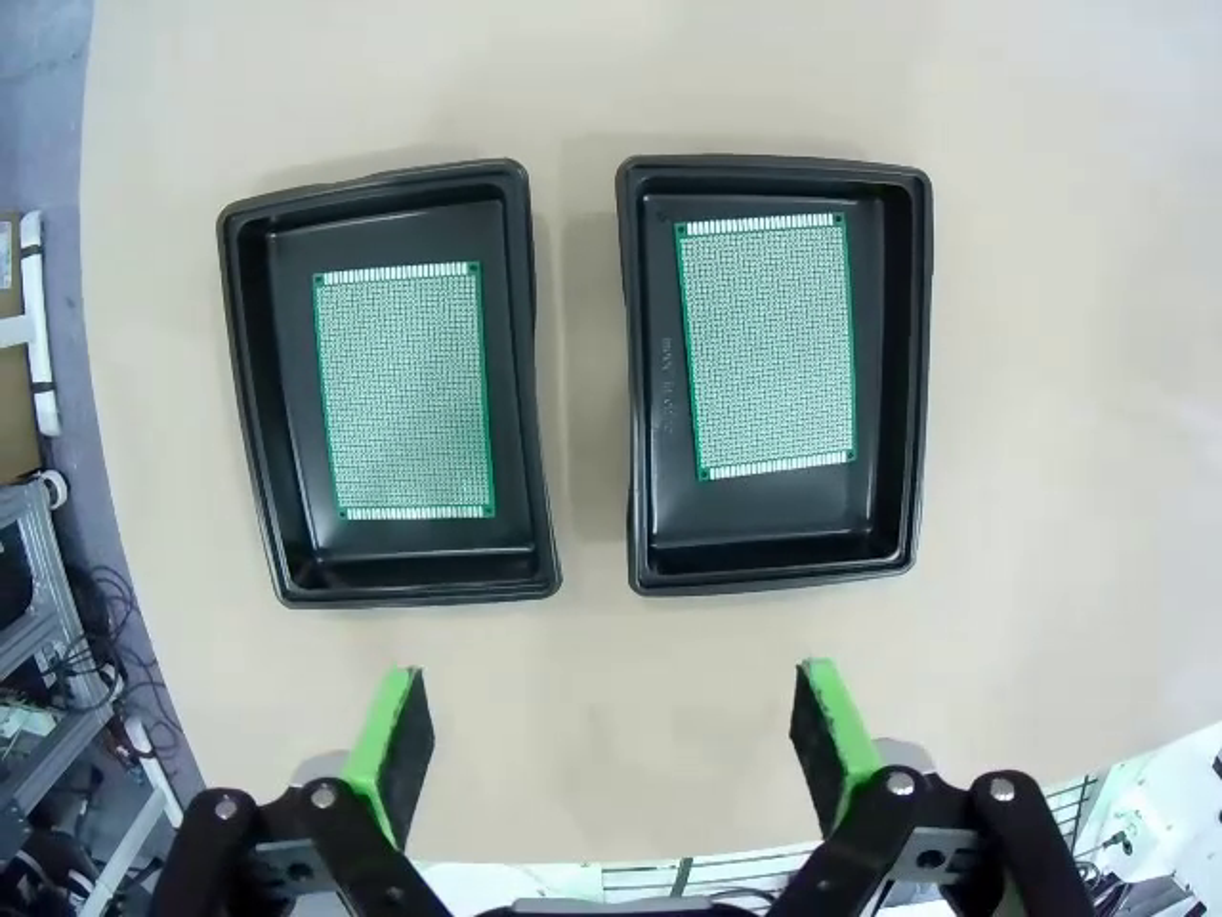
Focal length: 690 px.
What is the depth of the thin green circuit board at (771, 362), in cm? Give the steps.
Physical span ≈ 12.0 cm
Edges: (759, 218), (780, 471)
Apparent span = sqrt((780 - 759)^2 + (471 - 218)^2) = 254 px
Depth = focal length * physical span / apparent span = 690 * 12.0 / 254 = 32.6 cm
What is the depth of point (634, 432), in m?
0.295
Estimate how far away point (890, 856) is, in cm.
8.0
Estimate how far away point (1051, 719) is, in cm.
38.7
